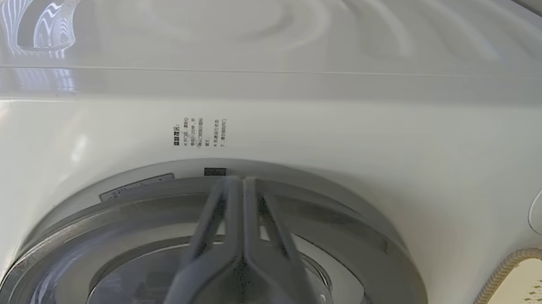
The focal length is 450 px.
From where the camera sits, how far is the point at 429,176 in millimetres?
417

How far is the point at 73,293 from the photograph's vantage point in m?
0.439

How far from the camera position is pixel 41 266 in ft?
1.279

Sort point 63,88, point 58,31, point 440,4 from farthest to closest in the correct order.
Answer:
point 440,4, point 58,31, point 63,88

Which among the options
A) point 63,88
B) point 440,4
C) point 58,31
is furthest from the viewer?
point 440,4

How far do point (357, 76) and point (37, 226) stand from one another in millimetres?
329

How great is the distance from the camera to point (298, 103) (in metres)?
0.360

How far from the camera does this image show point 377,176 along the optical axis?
16.20 inches

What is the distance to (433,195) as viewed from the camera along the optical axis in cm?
43.3

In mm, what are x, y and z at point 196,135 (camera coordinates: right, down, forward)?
(-62, -14, 368)

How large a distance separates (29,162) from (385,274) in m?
0.337

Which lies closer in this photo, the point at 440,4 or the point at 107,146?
the point at 107,146

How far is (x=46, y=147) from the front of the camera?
36.3 cm

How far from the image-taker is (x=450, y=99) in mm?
378

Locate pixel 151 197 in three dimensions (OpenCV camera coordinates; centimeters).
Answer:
(-9.7, 3.8, 35.9)

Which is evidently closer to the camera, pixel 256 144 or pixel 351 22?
pixel 256 144

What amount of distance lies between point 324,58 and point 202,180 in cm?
16.4

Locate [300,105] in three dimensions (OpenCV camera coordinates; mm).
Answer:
(24, -38, 360)

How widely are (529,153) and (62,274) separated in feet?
1.439

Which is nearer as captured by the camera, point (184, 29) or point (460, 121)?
point (460, 121)

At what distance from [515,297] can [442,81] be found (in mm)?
276

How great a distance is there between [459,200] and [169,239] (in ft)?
0.894

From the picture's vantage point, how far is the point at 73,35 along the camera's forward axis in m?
0.424
